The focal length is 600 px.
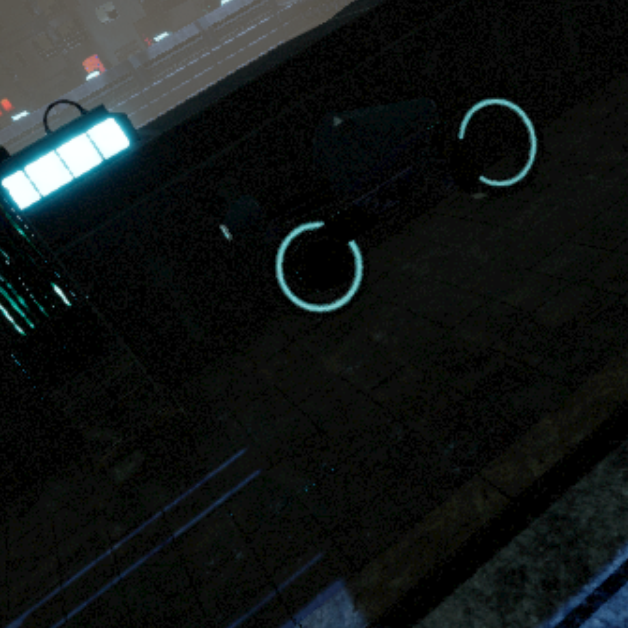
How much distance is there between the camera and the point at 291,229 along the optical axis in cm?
518

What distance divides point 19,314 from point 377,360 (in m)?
2.75

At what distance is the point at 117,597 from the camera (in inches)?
150

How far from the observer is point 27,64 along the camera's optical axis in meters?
50.5

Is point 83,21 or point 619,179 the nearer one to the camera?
point 619,179

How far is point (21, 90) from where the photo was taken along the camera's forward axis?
1924 inches

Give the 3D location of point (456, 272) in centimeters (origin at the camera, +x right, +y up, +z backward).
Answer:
(122, 35, -520)

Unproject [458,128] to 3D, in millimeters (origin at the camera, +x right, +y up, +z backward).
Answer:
(1332, 1714, -5651)

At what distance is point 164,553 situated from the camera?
3.94 meters

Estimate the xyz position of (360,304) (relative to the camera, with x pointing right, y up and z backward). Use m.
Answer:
(0.42, 0.08, -5.46)

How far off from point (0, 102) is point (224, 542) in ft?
184

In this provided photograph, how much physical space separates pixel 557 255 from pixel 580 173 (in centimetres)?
136

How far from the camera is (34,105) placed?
49.5 m

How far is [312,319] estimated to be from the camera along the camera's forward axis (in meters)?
5.63

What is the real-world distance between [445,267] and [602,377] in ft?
6.71

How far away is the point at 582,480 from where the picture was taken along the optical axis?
10.2ft

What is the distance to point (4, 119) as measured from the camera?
50863mm

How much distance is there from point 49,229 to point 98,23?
55393 millimetres

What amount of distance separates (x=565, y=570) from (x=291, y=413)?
231 cm
